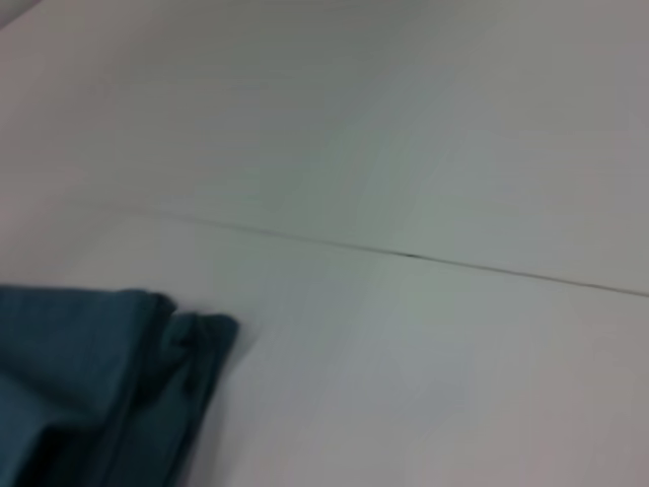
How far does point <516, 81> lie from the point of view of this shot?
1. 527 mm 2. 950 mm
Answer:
1
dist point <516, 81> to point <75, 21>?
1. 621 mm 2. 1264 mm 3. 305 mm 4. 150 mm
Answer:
1
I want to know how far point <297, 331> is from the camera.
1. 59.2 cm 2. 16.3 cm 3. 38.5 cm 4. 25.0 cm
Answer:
3
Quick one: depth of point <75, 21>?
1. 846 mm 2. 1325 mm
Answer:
1
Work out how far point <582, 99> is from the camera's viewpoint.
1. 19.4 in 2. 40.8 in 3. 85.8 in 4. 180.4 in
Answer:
1
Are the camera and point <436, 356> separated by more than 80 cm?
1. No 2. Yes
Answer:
1
